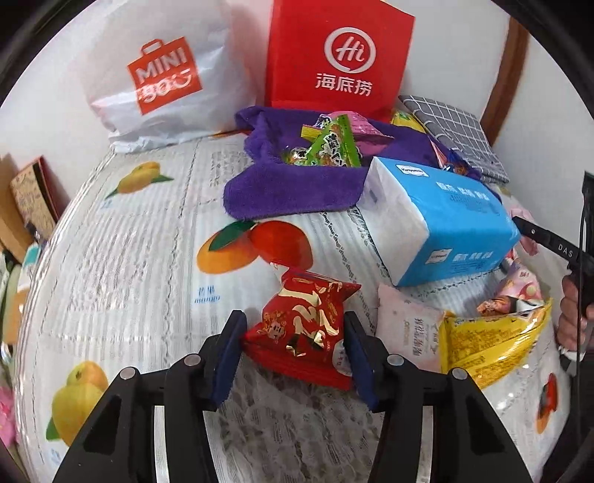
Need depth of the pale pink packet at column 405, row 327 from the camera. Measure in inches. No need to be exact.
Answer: around 5 in
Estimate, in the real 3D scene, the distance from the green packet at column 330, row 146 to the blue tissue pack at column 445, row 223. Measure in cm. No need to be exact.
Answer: around 12 cm
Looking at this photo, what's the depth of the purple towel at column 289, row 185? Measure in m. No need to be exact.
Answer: around 0.17 m
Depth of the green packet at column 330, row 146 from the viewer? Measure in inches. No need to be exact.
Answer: around 7 in
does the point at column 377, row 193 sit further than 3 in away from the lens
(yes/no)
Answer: yes
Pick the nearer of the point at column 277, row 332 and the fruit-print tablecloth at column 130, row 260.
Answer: the point at column 277, row 332
